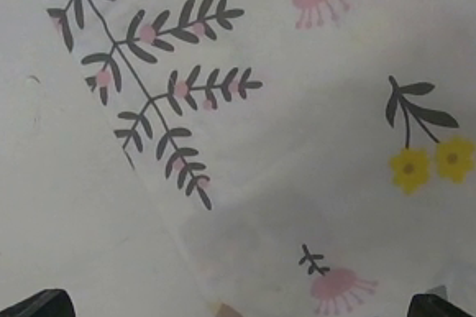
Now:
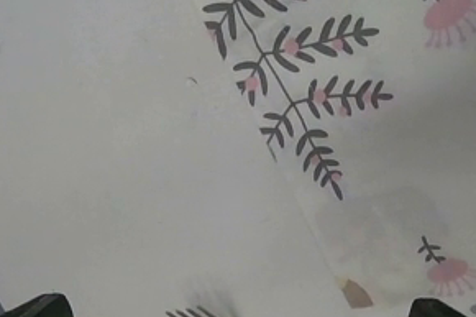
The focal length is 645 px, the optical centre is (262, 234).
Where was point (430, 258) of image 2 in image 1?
[313, 270]
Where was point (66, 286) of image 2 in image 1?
out of view
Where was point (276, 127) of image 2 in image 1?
[133, 128]
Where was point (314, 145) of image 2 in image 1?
[176, 146]
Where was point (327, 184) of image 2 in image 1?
[193, 192]
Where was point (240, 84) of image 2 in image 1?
[90, 80]
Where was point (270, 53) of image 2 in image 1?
[123, 42]
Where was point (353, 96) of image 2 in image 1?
[218, 86]
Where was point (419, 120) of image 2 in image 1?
[292, 111]
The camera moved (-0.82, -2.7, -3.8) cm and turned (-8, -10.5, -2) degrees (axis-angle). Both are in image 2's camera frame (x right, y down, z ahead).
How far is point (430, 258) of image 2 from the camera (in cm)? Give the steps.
In image 1: (313, 270)
Lens distortion: small
Without the rotation = (313, 270) rotated by (8, 10.5, 2) degrees = (436, 183)
Shift in y = 183 - 258 = -75 px
Pixels from centre = 183 - 234 = -51 px
Depth = (focal length * move down - pixels from centre * move ahead) / shift = (645 * (-2.7) - (-51) * (-3.8)) / (-75) = (-1741.5 - 193.8) / (-75) = -1935.3 / (-75) = 25.8 cm
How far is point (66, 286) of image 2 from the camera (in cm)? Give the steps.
In image 1: out of view, so can't triangulate
Estimated depth ≈ 35.8 cm
